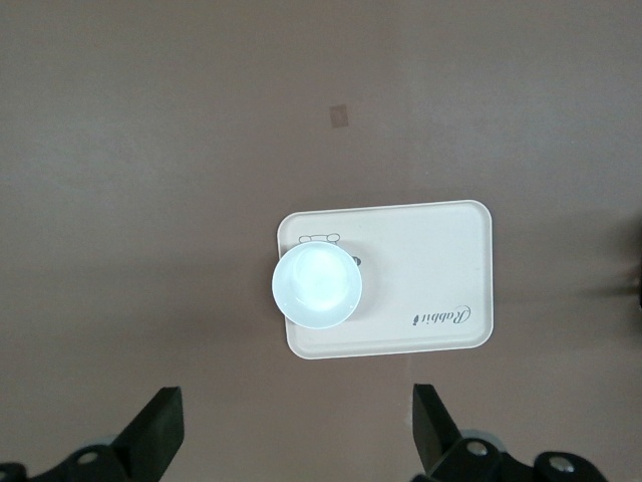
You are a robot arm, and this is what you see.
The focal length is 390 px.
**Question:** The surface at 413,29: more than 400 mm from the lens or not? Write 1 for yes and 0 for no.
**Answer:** 1

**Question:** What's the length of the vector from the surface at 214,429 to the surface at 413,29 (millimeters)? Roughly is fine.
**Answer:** 655 mm

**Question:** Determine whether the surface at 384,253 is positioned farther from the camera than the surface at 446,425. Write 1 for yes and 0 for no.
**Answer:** 1

